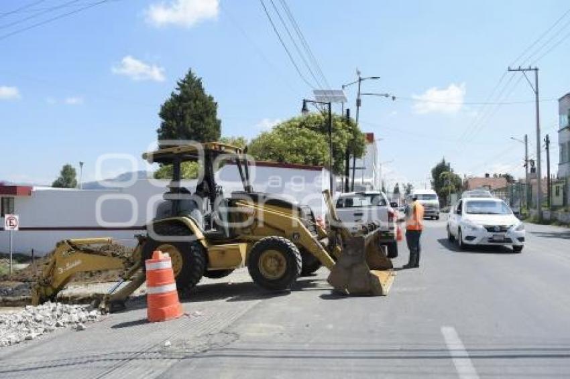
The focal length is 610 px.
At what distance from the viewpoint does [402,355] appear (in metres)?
6.26

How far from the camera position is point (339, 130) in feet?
148

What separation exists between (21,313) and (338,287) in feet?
17.7

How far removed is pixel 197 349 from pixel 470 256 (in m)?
11.5

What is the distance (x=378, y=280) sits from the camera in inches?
392

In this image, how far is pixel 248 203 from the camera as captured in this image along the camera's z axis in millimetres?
11102

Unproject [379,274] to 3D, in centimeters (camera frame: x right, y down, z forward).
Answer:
(182, 164, 1179)

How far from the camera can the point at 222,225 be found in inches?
434

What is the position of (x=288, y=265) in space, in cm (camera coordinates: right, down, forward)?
(5, 128, 1028)

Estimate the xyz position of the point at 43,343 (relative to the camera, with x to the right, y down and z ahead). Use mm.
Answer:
(-3180, 2039, 8039)

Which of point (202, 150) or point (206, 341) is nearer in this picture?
point (206, 341)

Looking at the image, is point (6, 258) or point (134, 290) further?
point (6, 258)

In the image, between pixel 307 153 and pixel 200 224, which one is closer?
pixel 200 224

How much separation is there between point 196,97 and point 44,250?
126 ft

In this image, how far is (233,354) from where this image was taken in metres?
6.45

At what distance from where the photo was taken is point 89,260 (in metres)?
11.2

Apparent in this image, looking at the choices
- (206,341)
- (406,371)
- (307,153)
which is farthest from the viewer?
(307,153)

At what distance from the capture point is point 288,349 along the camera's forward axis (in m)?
6.61

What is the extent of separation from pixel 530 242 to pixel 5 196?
21.1 metres

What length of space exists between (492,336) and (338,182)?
132 ft

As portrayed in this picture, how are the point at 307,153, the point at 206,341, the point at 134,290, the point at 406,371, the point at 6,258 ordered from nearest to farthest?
the point at 406,371 < the point at 206,341 < the point at 134,290 < the point at 6,258 < the point at 307,153

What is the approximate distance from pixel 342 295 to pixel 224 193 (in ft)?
9.88

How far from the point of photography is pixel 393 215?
15.6 metres
